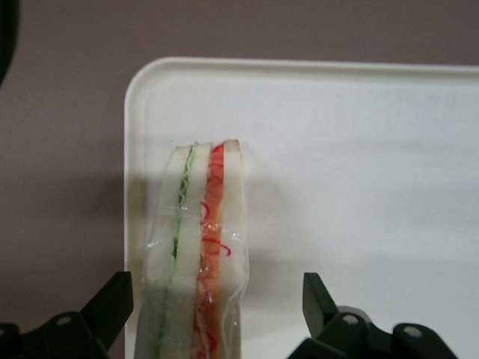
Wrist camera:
Q: what in-plane offset gets the end effector aligned with the sandwich @ 197,247 in the wrist cam view
In meters, please. Number only. Positive means left and down.
A: [0.01, -0.02]
Q: How far away from the fingertips is the cream tray @ 359,149? In meters, please. Number only.
A: 0.13
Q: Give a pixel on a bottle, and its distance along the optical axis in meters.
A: not in the image
